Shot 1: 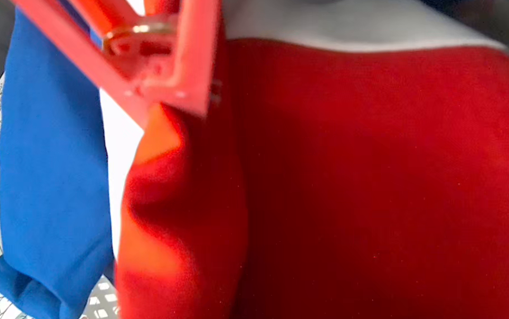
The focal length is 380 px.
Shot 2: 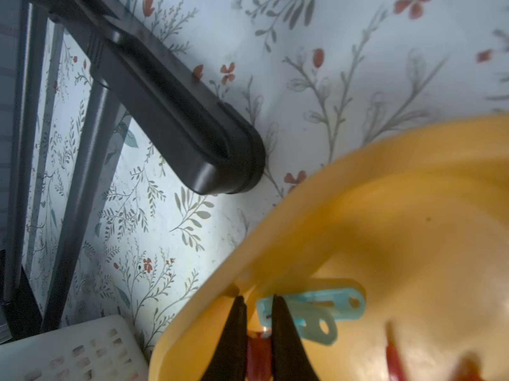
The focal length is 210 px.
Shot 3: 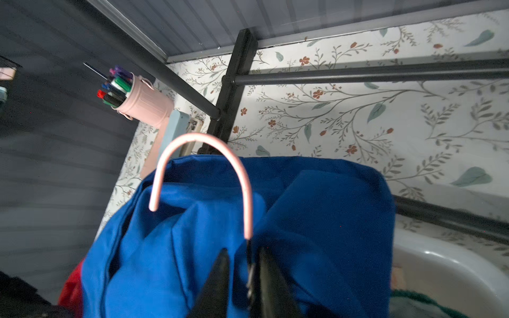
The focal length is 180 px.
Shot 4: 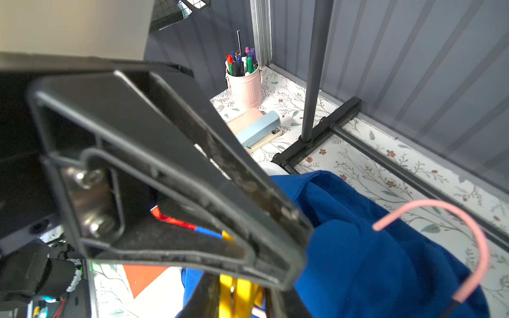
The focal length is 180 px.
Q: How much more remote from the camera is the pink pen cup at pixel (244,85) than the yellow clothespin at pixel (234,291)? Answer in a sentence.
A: The range offset of the pink pen cup at pixel (244,85) beyond the yellow clothespin at pixel (234,291) is 41.6 cm.
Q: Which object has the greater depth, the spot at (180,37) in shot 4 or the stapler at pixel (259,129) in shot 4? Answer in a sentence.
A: Between the spot at (180,37) in shot 4 and the stapler at pixel (259,129) in shot 4, the object deeper in the scene is the spot at (180,37) in shot 4.
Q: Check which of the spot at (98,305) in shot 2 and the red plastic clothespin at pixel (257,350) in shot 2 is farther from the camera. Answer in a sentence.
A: For the spot at (98,305) in shot 2 versus the red plastic clothespin at pixel (257,350) in shot 2, the deeper object is the spot at (98,305) in shot 2.
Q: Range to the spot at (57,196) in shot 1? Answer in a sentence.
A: Seen from the camera, the spot at (57,196) in shot 1 lies at a depth of 15.3 cm.
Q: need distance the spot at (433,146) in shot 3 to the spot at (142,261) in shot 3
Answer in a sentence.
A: The distance separating the spot at (433,146) in shot 3 and the spot at (142,261) in shot 3 is roughly 32.0 cm.
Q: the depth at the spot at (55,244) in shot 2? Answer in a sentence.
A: The spot at (55,244) in shot 2 sits 34.4 cm from the camera.
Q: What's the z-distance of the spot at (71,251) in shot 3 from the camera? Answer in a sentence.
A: Measured from the camera, the spot at (71,251) in shot 3 is 53.1 cm away.
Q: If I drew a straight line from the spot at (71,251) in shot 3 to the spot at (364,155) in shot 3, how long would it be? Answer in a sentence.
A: The distance of the spot at (71,251) in shot 3 from the spot at (364,155) in shot 3 is about 78.9 cm.
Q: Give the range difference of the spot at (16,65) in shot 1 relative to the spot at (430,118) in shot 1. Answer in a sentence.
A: The spot at (16,65) in shot 1 is more remote from the camera than the spot at (430,118) in shot 1 by 6.0 cm.
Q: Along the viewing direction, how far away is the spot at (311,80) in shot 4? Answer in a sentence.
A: As far as I can tell, the spot at (311,80) in shot 4 is 30.1 cm from the camera.
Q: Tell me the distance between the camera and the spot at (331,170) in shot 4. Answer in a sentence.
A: As far as I can tell, the spot at (331,170) in shot 4 is 41.1 cm from the camera.
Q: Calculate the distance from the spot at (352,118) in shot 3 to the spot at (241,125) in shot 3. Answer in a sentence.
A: The straight-line distance between the spot at (352,118) in shot 3 and the spot at (241,125) in shot 3 is 20.0 cm.
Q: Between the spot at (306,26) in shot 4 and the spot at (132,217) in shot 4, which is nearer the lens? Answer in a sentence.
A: From the camera's viewpoint, the closer of the spot at (132,217) in shot 4 and the spot at (306,26) in shot 4 is the spot at (132,217) in shot 4.
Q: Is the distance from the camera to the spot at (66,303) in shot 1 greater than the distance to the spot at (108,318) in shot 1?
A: nope
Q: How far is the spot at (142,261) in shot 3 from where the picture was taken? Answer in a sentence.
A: The photo places the spot at (142,261) in shot 3 at a depth of 11.2 cm.
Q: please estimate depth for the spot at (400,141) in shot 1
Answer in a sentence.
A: The spot at (400,141) in shot 1 sits 8.3 cm from the camera.
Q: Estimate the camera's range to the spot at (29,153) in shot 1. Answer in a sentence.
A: Measured from the camera, the spot at (29,153) in shot 1 is 14.7 cm away.
